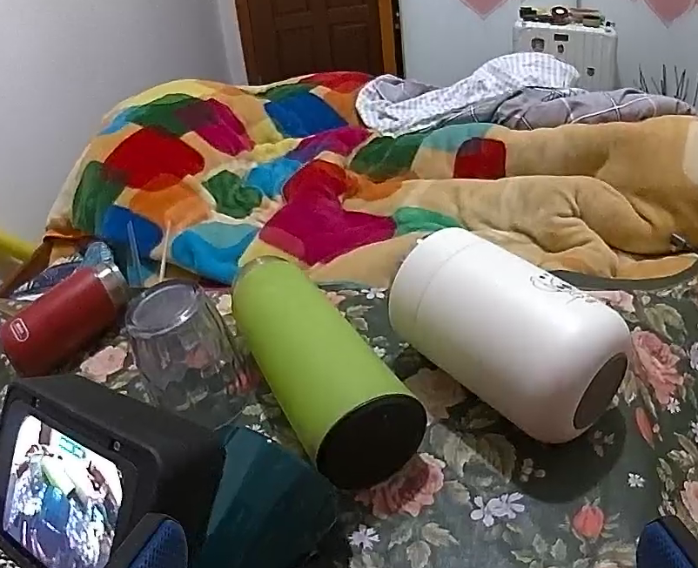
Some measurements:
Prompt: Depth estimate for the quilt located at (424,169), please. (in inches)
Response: About 31.7in from the camera.

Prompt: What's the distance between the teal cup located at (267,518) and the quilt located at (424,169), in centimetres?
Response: Approximately 67.1cm.

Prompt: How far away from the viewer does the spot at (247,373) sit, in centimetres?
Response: Its depth is about 36.8cm.

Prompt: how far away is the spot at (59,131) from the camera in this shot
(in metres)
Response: About 1.644m.

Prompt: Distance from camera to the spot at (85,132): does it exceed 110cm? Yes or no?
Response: yes

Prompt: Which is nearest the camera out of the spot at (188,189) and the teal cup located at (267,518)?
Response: The teal cup located at (267,518) is closest.

